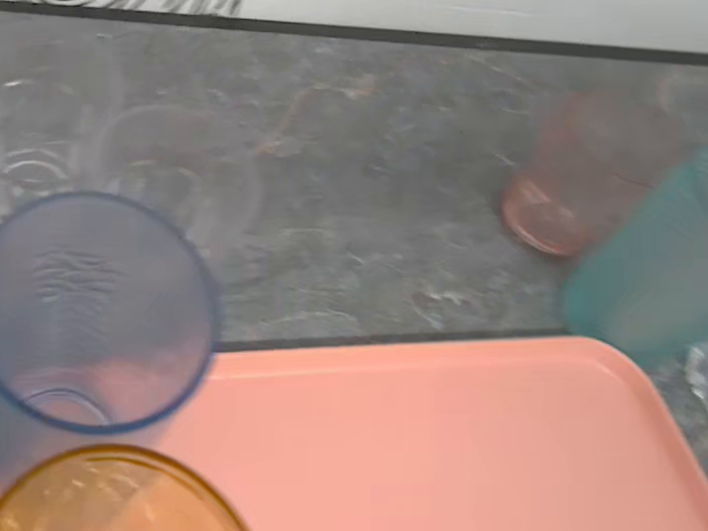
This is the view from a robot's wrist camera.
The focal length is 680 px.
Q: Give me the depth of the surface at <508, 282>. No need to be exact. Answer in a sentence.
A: The surface at <508, 282> sits about 0.50 m away.
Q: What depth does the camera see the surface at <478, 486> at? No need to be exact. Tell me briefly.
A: Around 0.40 m.
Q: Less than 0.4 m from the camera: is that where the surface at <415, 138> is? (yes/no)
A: no
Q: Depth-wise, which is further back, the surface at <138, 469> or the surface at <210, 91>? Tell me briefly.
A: the surface at <210, 91>
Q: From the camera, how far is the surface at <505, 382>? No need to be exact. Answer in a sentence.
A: The surface at <505, 382> sits about 0.45 m away.
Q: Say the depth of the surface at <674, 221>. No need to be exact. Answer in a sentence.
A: Its depth is about 0.42 m.
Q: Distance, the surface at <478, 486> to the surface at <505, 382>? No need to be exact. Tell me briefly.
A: Around 0.07 m.
